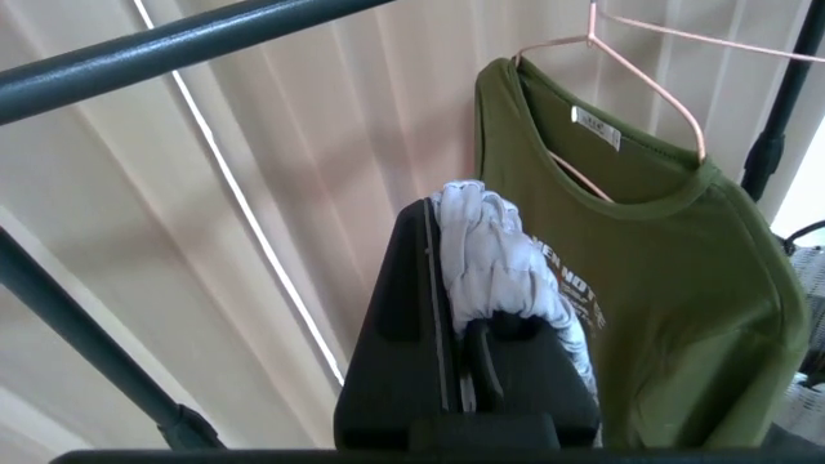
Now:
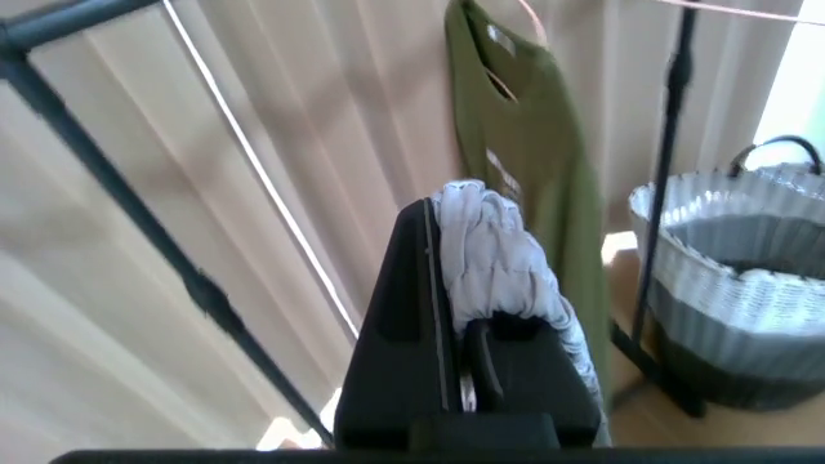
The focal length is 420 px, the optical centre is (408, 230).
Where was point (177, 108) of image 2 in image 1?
[166, 168]
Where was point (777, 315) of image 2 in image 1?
out of view
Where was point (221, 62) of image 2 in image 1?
[223, 116]
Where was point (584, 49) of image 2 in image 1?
[625, 108]
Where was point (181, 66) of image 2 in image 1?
[174, 120]
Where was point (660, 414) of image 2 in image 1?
out of view
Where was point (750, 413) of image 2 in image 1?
out of view
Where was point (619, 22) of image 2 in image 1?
[664, 81]
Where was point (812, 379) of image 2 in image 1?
out of view
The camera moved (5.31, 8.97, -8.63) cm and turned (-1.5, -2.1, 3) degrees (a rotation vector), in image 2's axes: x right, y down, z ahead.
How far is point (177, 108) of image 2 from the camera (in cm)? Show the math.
Same point in image 1: (166, 168)
Lens distortion: small
Without the rotation = (166, 168) rotated by (1.5, 2.1, -3) degrees = (182, 170)
Disparity in y = 170 − 108 = 62 px
Pixels from centre = 170 − 230 = -60 px
Depth = (focal length × move down − pixels from centre × move ahead) ÷ disparity = (420 × 8.97 − (-60) × (-8.63)) ÷ 62 = (3767.4 − 517.8) ÷ 62 = 3249.6 ÷ 62 = 52.4 cm
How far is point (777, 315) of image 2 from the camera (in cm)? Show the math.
Same point in image 1: out of view, so can't triangulate
Estimated depth ≈ 73.3 cm
